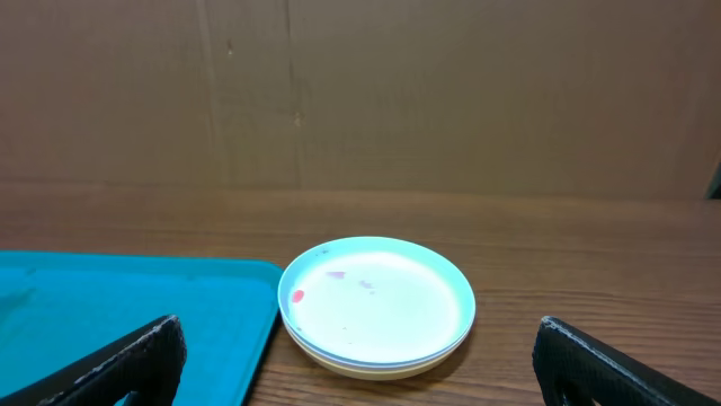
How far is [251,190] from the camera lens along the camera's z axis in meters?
0.646

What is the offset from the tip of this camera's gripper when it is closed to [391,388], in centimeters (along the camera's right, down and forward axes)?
(2.7, 11.2, 19.1)

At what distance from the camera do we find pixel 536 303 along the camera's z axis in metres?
0.368

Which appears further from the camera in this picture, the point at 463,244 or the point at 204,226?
the point at 204,226

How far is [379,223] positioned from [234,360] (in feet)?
0.907

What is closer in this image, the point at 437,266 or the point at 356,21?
the point at 437,266

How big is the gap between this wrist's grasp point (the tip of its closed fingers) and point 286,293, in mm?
277

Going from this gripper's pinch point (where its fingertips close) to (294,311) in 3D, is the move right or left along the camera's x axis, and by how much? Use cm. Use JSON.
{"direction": "left", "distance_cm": 5.9}

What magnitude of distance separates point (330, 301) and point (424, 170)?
1.039 feet

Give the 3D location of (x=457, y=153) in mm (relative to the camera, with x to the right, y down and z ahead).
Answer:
(162, -77, 590)

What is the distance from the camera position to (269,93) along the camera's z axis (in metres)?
0.589

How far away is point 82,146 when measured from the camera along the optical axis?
67.3cm

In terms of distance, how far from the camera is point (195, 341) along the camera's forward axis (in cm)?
32.9

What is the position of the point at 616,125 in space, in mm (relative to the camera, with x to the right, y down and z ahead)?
(388, -113, 541)

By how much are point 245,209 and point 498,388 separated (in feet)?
1.426

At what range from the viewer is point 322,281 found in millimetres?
394

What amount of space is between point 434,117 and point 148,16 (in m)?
0.473

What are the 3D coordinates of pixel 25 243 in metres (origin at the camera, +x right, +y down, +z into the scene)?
(-0.457, 0.057, 0.499)

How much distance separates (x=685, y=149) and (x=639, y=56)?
0.164 m

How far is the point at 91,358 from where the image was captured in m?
0.069

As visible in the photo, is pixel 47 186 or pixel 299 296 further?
pixel 47 186

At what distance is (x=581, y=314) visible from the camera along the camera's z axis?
0.354 m

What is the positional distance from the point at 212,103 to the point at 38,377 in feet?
1.439

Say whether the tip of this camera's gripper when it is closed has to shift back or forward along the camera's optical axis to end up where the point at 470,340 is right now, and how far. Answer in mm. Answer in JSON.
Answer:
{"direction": "forward", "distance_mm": 233}

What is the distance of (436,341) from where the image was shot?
319 millimetres

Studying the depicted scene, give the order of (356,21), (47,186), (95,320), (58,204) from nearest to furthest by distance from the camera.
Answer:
(95,320) < (356,21) < (58,204) < (47,186)

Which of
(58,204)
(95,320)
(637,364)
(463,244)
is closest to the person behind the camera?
(637,364)
